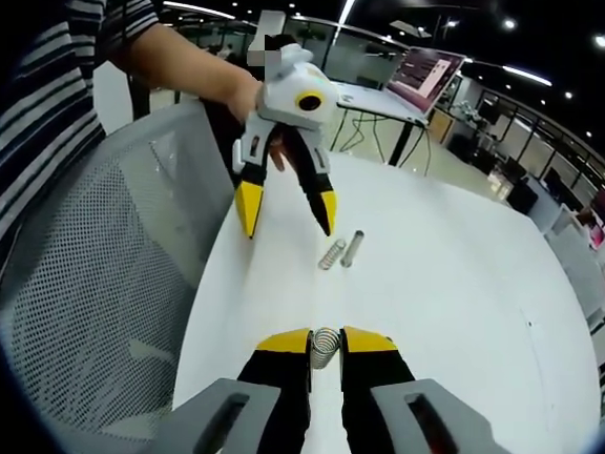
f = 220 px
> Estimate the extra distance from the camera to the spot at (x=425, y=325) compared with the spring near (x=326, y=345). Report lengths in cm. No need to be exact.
The spot at (x=425, y=325) is farther by 12 cm.
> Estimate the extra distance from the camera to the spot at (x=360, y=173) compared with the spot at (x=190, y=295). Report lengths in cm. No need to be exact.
The spot at (x=360, y=173) is farther by 25 cm.
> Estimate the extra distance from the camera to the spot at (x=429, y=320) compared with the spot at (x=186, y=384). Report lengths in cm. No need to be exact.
The spot at (x=429, y=320) is farther by 9 cm.
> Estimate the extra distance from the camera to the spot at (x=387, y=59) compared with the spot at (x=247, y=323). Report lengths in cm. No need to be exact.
The spot at (x=387, y=59) is farther by 349 cm.
